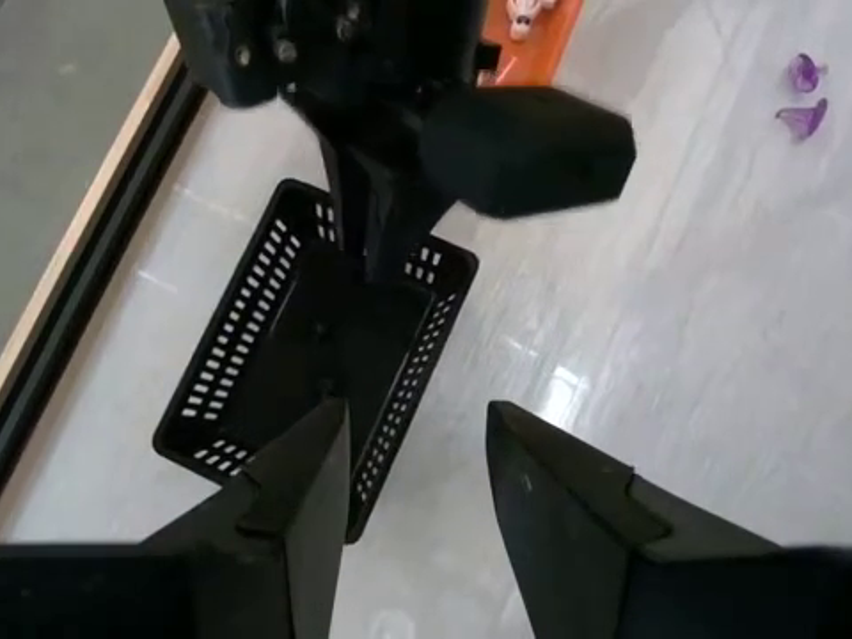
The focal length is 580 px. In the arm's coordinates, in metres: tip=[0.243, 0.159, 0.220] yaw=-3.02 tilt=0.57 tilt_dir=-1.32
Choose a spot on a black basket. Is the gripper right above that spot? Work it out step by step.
Black basket: at (316, 336)
Spot straight below the gripper: (418, 442)
Offset right in the image ≈ -0.058 m
Offset up in the image ≈ 0.060 m
Image right, in the arm's axes = (cos(yaw), sin(yaw)) = (cos(-3.02), sin(-3.02)) = (-0.993, -0.121)
Image up, in the arm's axes = (-sin(yaw), cos(yaw)) = (0.121, -0.993)
Move = offset right × image right + offset up × image up = -0.058 × (-0.993, -0.121) + 0.060 × (0.121, -0.993) = (0.065, -0.053) m
Goal = tip + move = (0.243, 0.159) + (0.065, -0.053) = (0.308, 0.106) m
Length of the move = √(0.065² + (-0.053)²) = 0.084 m
Lined up (within 0.02 m)? 0.084 ≥ 0.02, so no
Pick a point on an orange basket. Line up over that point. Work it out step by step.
Orange basket: at (545, 52)
Spot straight below the gripper: (418, 442)
Offset right in the image ≈ 0.076 m
Offset up in the image ≈ 0.214 m
Image right, in the arm's axes = (cos(yaw), sin(yaw)) = (cos(-3.02), sin(-3.02)) = (-0.993, -0.121)
Image up, in the arm's axes = (-sin(yaw), cos(yaw)) = (0.121, -0.993)
Move = offset right × image right + offset up × image up = 0.076 × (-0.993, -0.121) + 0.214 × (0.121, -0.993) = (-0.050, -0.222) m
Goal = tip + move = (0.243, 0.159) + (-0.050, -0.222) = (0.193, -0.063) m
Length of the move = √((-0.050)² + (-0.222)²) = 0.228 m
Lined up before moving (within 0.02 m)? 0.228 ≥ 0.02, so no
